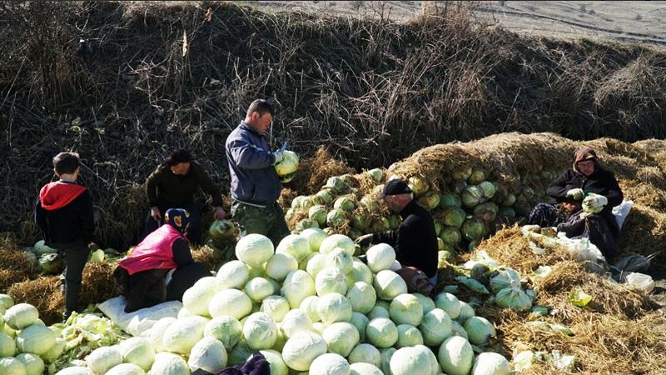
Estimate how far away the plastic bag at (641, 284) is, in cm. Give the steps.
Opposite edges: (625, 275), (654, 287)
Real span ≈ 36.7 cm
Apparent span = sqrt((654 - 625)^2 + (287 - 275)^2) = 31 px
Focal length ≈ 530 px
Distance = focal length * real span / apparent span = 530 * 36.7 / 31 = 627.5 cm
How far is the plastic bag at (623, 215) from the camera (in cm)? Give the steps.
Opposite edges: (632, 201), (618, 227)
Real span ≈ 41.2 cm
Apparent span = sqrt((632 - 618)^2 + (227 - 201)^2) = 30 px
Distance = focal length * real span / apparent span = 530 * 41.2 / 30 = 727.9 cm
